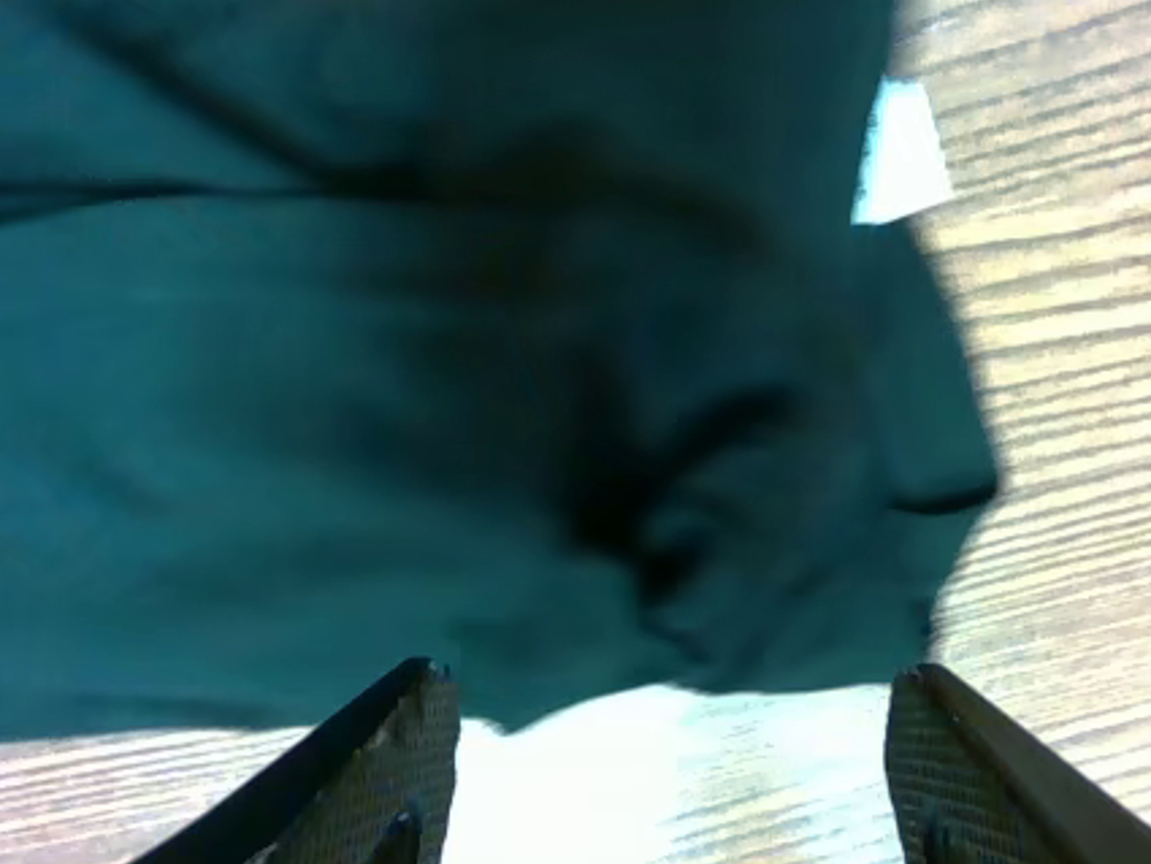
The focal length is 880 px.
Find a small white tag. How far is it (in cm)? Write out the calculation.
Position in the image: (903, 185)
Opposite edges: (903, 82), (903, 215)
Size in pixels = 215 - 82 = 133 px
True size ≈ 2.6 cm
Distance from the camera = focal length × true size / size in pixels = 880 × 2.6 / 133 = 17.2 cm
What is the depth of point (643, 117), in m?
0.160
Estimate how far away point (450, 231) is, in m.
0.170
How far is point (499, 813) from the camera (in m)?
0.256
